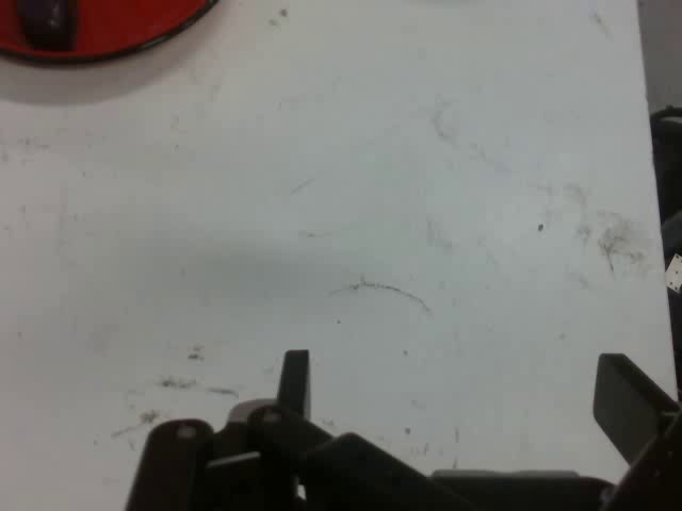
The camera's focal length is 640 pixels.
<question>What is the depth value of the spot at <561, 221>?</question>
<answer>approx. 44.8 centimetres</answer>
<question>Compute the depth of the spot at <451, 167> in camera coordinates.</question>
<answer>approx. 45.7 centimetres</answer>
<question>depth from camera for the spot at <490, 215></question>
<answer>approx. 44.7 centimetres</answer>
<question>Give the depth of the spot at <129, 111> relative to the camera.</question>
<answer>approx. 46.1 centimetres</answer>
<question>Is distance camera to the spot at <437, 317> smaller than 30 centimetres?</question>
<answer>no</answer>
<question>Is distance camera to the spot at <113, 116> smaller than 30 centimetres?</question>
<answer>no</answer>
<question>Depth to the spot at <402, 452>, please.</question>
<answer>approx. 39.9 centimetres</answer>
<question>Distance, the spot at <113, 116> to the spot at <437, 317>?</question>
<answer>approx. 26.7 centimetres</answer>
